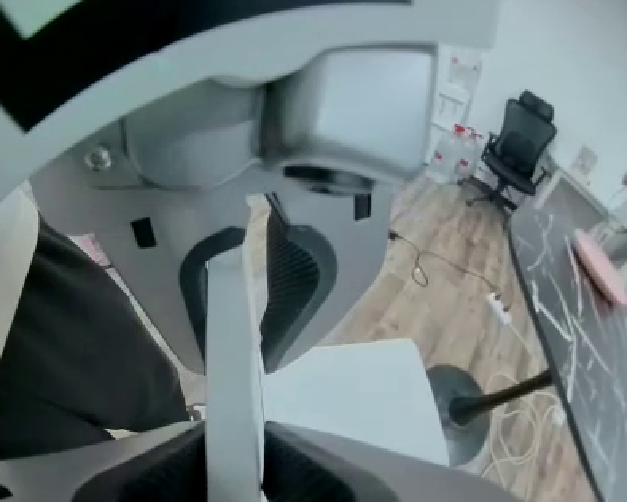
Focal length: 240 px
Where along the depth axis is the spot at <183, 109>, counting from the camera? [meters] About 0.096 m.
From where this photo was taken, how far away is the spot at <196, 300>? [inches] About 3.7 in.
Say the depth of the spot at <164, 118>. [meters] About 0.092 m.
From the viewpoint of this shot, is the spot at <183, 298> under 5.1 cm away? No.
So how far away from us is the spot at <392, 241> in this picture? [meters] About 1.536 m.
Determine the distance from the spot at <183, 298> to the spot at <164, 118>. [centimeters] About 8.3 cm.
